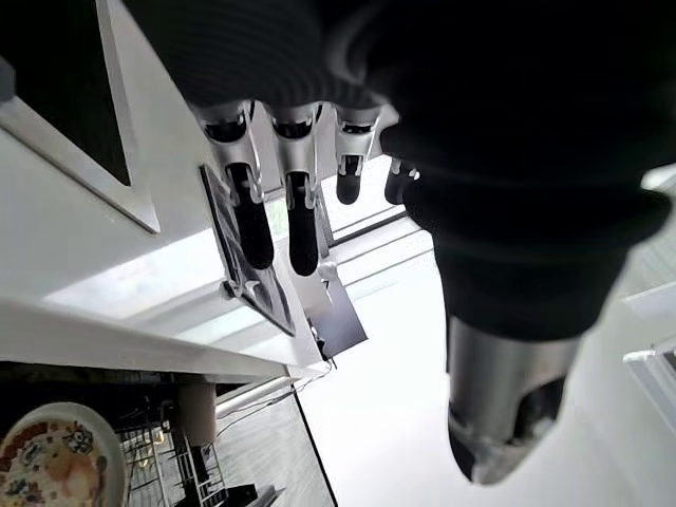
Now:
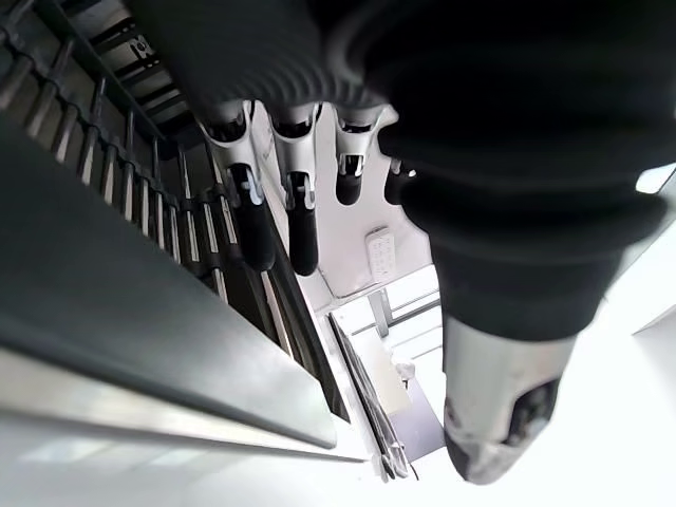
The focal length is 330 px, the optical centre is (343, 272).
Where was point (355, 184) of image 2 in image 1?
on the gripper
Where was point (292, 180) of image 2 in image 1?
on the gripper
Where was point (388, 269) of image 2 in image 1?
hidden
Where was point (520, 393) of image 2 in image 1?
moved
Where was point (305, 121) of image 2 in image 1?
on the gripper
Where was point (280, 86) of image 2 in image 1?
on the gripper
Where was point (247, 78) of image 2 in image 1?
on the gripper
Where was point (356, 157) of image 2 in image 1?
on the gripper
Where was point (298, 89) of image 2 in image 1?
on the gripper
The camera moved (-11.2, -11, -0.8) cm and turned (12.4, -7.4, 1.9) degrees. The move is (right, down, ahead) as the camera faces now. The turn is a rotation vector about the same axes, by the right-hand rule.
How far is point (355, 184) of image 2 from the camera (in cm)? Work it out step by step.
In image 1: it moves with the camera, so can't triangulate
Estimated depth ≈ 16.6 cm
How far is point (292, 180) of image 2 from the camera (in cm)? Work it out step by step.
In image 1: it moves with the camera, so can't triangulate
Estimated depth ≈ 14.5 cm
